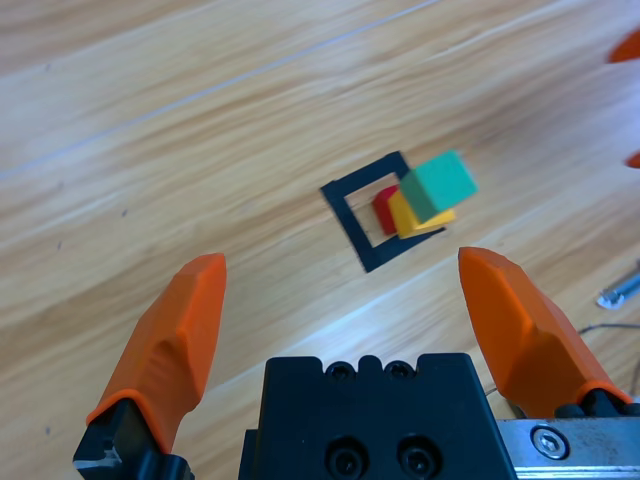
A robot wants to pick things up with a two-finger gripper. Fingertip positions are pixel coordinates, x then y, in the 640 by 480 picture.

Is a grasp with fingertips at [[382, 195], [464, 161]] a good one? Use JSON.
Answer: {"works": true}

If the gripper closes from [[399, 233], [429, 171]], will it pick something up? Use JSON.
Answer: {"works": false, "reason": "finger_hits_object"}

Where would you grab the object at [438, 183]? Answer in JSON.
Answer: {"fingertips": [[415, 154], [456, 229]]}

